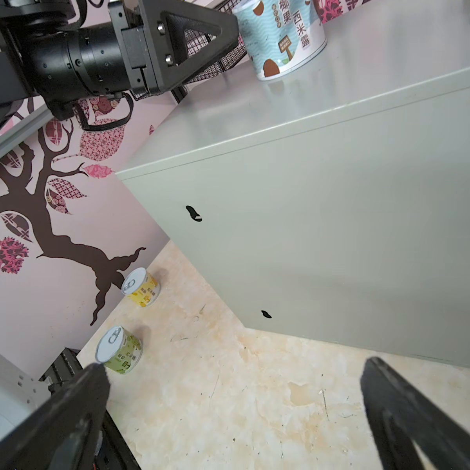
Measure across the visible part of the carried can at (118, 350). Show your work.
Actual span ~ 9.1 cm
Opposite edges: (102, 338), (137, 363)
Span in pixels = sqrt((137 - 102)**2 + (363 - 338)**2) = 43 px
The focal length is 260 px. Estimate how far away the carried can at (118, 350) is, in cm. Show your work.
Distance from the camera = focal length * actual span / span in pixels = 260 * 9.1 / 43 = 55.0 cm
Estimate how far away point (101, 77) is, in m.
0.255
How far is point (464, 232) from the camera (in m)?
0.192
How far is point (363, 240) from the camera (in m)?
0.232
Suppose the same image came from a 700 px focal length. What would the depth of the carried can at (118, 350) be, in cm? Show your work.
Distance from the camera = focal length * actual span / span in pixels = 700 * 9.1 / 43 = 148.1 cm
